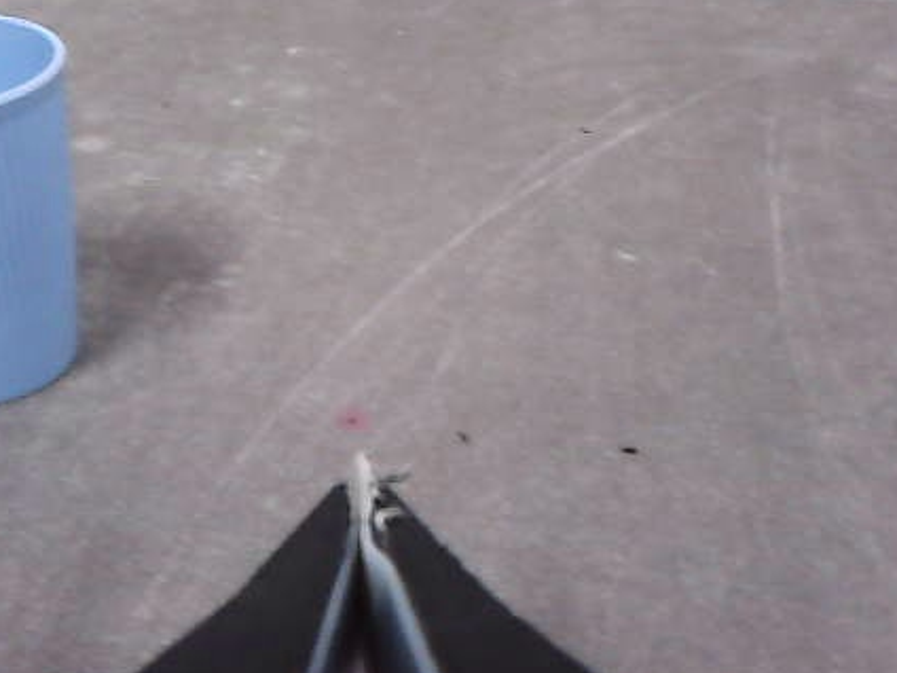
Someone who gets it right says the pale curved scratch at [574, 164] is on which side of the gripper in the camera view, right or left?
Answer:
Right
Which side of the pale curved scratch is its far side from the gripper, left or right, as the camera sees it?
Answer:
Right
